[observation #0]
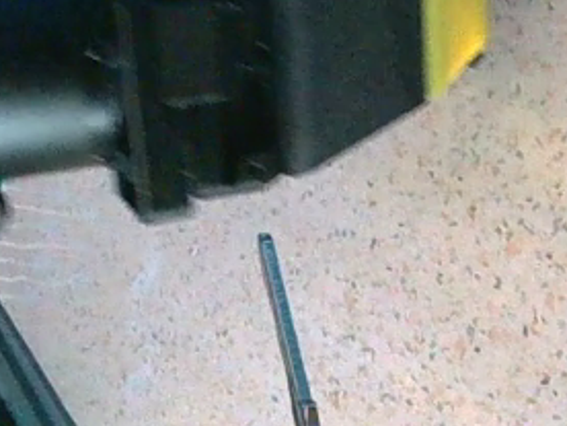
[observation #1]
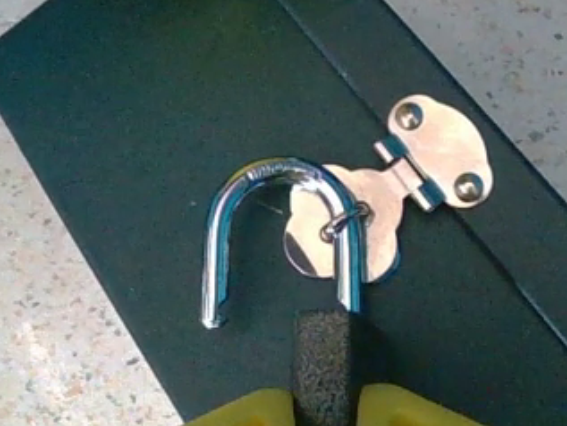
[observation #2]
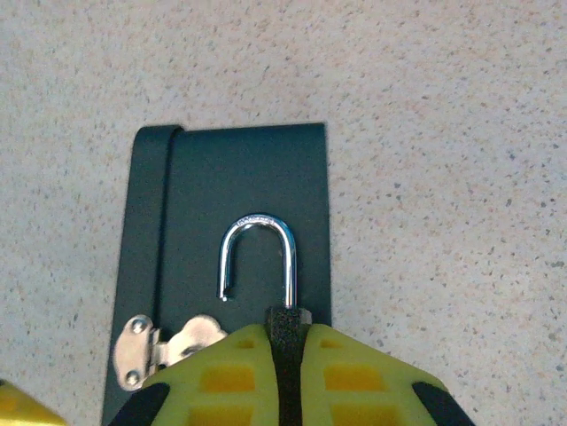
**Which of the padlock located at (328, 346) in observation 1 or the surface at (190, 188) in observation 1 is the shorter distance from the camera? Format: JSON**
{"answer": "padlock located at (328, 346) in observation 1"}

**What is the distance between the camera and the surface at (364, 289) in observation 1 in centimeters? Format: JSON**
{"answer_cm": 11.8}

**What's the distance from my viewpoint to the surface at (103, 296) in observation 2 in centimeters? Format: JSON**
{"answer_cm": 26.0}

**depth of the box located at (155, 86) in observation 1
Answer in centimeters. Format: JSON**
{"answer_cm": 13.6}

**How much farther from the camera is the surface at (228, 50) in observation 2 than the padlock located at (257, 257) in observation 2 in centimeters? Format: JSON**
{"answer_cm": 17.0}

